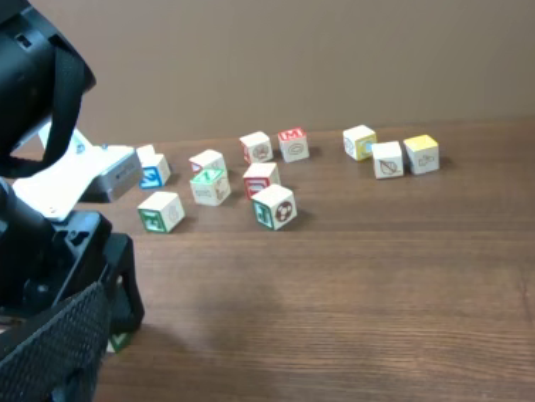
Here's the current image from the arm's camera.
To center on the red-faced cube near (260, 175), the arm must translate left.
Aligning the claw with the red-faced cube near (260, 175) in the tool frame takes 3.0 inches left and 6.4 inches down.
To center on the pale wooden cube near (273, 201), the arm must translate left.
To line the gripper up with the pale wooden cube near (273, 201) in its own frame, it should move 2.3 inches left and 6.4 inches down.
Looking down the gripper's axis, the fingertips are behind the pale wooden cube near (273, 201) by 12.1 inches.
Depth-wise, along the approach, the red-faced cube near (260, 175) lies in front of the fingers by 14.2 inches.
